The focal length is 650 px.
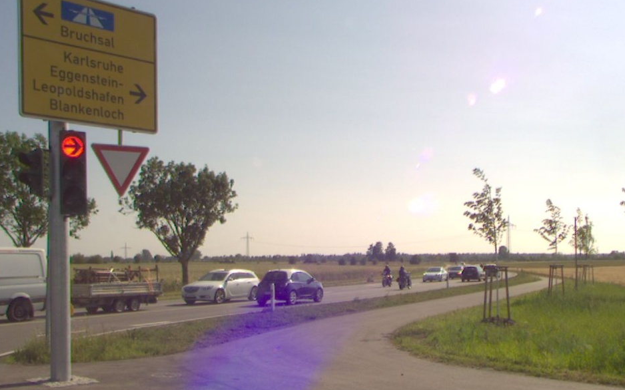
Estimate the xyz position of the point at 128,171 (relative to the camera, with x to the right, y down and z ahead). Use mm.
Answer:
(-2725, -318, 9897)

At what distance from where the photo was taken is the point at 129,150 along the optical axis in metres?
9.92

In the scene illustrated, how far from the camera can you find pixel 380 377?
10314 millimetres

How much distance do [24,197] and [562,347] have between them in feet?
112

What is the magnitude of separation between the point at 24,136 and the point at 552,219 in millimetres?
29313

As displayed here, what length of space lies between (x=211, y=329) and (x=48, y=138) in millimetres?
25433

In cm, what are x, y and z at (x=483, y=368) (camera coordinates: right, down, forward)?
(314, 305, 1167)

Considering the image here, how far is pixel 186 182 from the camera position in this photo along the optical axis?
1895 inches

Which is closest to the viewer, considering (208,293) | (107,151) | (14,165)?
(107,151)

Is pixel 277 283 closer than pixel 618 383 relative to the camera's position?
No

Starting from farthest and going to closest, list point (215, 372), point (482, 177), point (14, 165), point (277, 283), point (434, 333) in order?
point (14, 165) > point (277, 283) > point (482, 177) > point (434, 333) > point (215, 372)

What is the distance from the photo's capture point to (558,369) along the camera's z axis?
11.2 metres

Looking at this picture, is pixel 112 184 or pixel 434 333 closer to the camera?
pixel 112 184

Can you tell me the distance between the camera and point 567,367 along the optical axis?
1145cm

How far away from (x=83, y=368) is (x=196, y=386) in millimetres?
2436

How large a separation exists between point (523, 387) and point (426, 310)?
16.7m

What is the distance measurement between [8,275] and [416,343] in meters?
13.0

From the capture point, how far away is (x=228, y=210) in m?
53.0

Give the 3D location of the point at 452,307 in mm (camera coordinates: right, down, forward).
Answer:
(6113, 4718, 28165)

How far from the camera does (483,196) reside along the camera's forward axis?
69.2 feet

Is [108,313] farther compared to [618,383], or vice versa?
[108,313]

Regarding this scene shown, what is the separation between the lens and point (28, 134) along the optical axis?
38.5m

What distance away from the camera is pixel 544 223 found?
3260 centimetres
